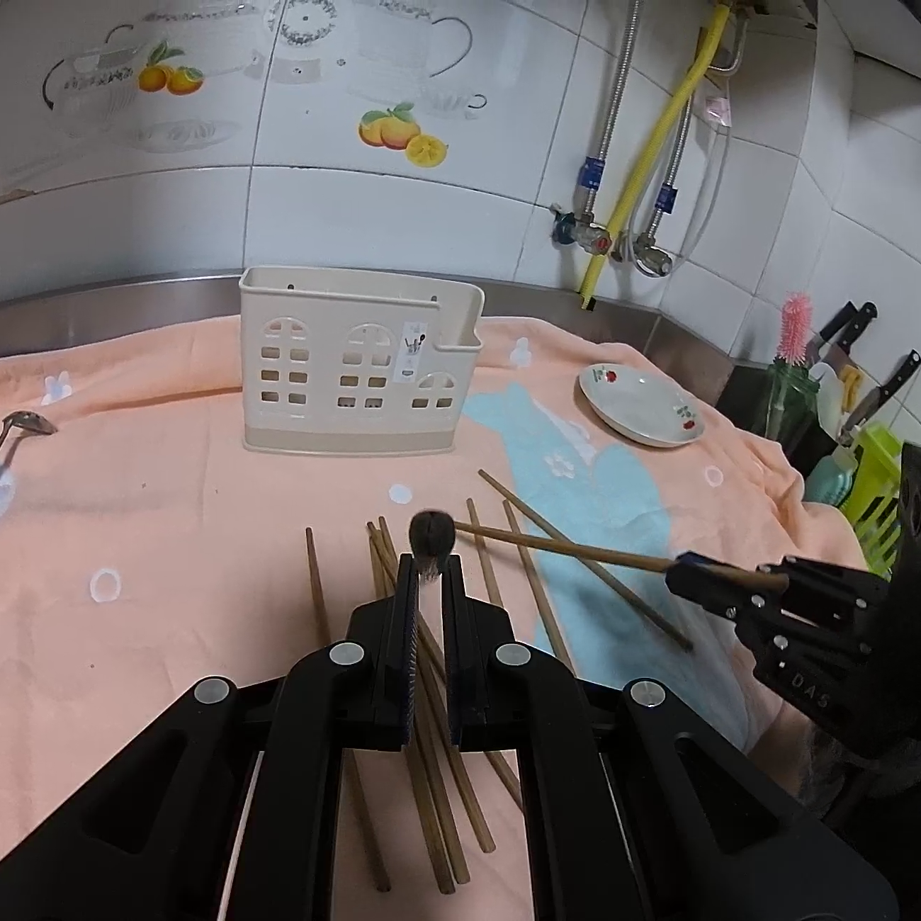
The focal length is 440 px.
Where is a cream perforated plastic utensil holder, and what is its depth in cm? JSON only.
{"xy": [353, 363], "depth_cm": 31.9}
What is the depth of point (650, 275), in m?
0.55
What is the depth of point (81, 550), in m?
0.23
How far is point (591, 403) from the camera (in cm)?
50.8
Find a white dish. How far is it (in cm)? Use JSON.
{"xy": [645, 407], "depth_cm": 56.2}
